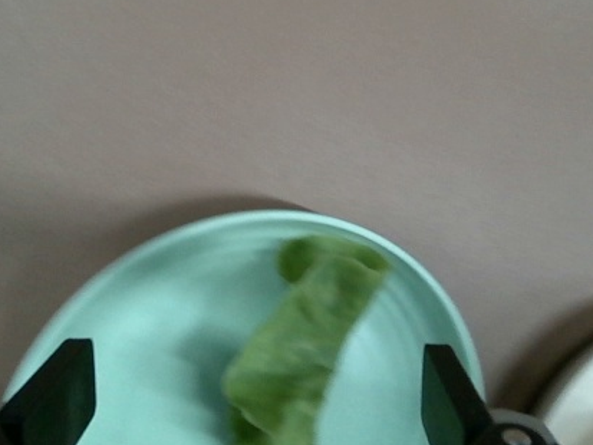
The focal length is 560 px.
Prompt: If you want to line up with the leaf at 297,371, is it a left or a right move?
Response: Right

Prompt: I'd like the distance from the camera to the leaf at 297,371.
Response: Around 22.6 cm

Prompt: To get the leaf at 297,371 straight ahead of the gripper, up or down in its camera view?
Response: Down

